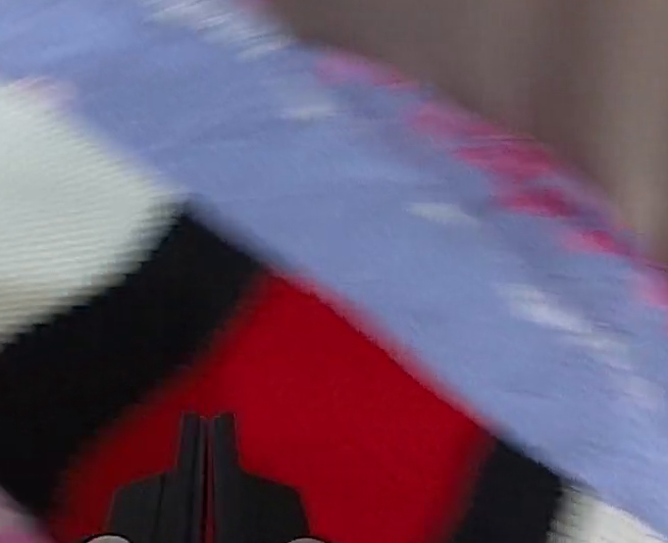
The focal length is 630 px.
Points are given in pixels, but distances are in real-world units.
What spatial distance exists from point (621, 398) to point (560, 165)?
0.470 ft

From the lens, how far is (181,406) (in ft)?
0.667

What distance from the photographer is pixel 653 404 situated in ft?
1.015

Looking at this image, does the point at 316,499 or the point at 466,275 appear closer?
the point at 316,499

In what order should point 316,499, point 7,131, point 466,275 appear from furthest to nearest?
point 466,275 > point 7,131 > point 316,499

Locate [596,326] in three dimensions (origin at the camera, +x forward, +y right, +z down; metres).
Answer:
(0.321, 0.144, 0.029)

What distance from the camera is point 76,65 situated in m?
0.270

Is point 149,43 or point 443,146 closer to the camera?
point 149,43

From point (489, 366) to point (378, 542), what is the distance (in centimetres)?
9.8

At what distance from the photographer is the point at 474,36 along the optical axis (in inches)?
13.23

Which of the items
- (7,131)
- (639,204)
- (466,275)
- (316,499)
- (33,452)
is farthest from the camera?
(639,204)

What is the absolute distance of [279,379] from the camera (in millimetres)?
225

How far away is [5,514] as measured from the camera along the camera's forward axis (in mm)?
160

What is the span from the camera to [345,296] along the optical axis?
259 mm

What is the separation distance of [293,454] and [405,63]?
9.87 inches

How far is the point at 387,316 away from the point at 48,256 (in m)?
0.138

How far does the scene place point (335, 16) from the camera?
1.197 feet

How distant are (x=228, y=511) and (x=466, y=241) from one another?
24.1cm

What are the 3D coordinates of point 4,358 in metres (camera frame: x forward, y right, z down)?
(0.185, -0.107, 0.030)

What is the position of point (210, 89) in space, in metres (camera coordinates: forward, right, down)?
(0.297, -0.059, -0.090)

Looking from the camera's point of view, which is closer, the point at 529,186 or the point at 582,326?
the point at 582,326

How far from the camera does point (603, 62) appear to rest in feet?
1.018

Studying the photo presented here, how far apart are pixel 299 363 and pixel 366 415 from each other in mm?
32
